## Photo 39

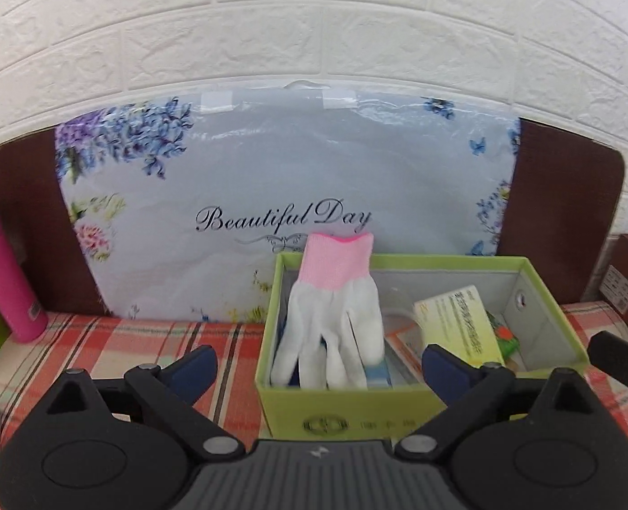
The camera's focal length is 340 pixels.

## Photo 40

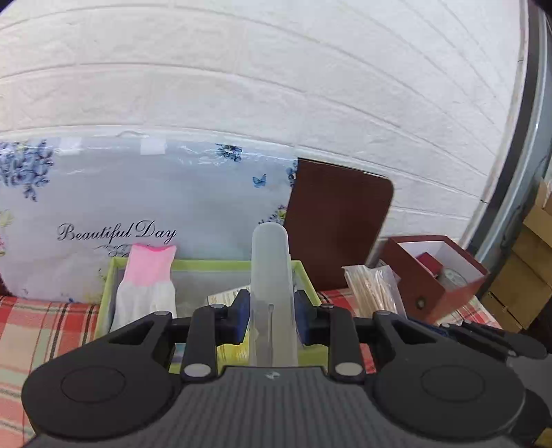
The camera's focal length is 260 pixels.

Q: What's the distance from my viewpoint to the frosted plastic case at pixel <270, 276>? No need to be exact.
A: 15 centimeters
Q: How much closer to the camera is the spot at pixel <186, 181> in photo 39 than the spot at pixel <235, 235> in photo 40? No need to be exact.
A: 6 centimeters
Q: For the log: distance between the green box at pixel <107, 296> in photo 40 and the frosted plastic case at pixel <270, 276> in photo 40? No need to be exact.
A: 23 centimeters
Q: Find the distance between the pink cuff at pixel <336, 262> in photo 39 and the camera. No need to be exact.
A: 31 centimeters
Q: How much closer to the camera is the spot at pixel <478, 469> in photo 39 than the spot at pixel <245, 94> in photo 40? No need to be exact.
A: 24 centimeters
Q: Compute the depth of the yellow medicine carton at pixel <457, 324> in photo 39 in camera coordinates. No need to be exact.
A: 29 centimeters
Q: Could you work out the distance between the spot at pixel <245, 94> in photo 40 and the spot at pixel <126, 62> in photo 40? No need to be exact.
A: 16 centimeters
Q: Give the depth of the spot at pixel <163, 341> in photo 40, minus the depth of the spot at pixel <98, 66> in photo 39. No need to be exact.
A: -17 centimeters
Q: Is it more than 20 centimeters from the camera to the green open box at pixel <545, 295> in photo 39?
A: Yes
